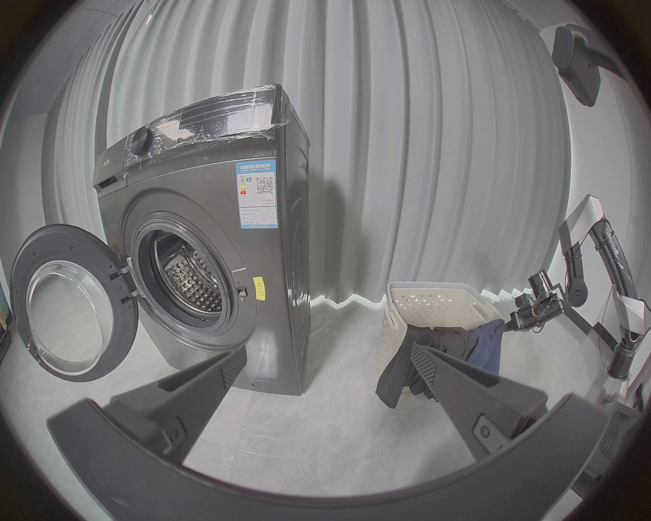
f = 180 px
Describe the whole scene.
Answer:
A dark grey front-loading washing machine stands on a pale floor with its round door open. To its right, a light-coloured basket has dark clothes hanging over its edge, with a robot arm beside it. Pale curtains hang behind them, and the gripper's two dark jaws show in the foreground.
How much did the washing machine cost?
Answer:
Can't tell from the photo.
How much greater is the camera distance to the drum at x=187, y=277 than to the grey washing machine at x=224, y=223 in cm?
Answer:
24.5 centimeters
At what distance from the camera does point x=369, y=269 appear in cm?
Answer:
100.3 centimeters
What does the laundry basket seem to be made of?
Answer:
Probably plastic.
